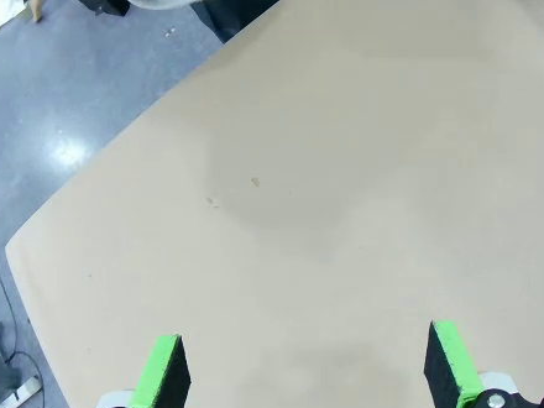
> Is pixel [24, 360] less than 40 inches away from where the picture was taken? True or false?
False
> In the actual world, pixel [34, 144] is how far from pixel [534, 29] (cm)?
195.4 centimeters
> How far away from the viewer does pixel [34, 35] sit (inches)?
80.0 inches
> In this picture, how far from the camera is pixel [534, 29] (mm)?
437 millimeters
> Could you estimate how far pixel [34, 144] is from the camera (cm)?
181.1 centimeters
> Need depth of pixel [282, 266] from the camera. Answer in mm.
459 millimeters
